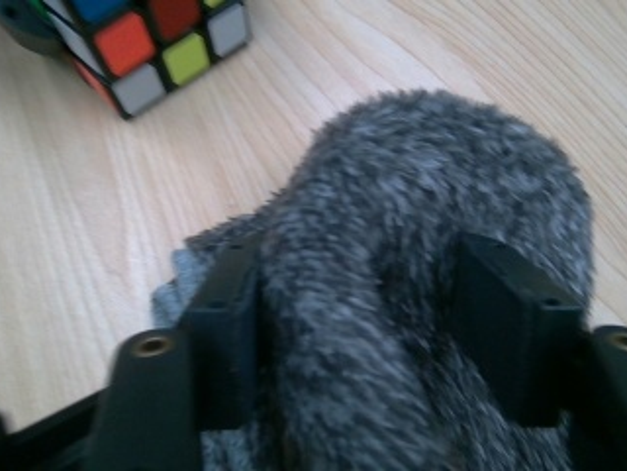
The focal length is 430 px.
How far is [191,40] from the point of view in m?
0.14

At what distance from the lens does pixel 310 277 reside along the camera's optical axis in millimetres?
79

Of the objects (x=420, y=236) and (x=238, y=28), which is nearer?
(x=420, y=236)

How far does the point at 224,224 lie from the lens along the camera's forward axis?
0.13 metres

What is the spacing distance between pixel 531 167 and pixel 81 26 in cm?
12.1

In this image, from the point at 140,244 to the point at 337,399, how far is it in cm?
8.7

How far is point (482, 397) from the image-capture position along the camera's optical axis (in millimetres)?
88

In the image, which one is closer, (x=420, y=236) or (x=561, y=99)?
(x=420, y=236)

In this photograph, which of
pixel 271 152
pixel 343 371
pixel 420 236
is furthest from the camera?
pixel 271 152

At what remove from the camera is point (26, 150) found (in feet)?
0.47

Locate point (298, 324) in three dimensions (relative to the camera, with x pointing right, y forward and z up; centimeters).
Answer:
(-0.3, 7.5, -1.6)

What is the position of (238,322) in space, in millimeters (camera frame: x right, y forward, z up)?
(-12, 69, -14)

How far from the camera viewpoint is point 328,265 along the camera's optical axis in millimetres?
80

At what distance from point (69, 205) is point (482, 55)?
0.16 m

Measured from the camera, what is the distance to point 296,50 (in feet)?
0.53

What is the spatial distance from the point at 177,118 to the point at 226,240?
0.210 ft

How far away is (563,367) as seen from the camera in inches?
2.68

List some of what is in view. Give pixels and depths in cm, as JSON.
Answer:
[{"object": "grey fuzzy cloth", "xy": [422, 214], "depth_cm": 9.1}]
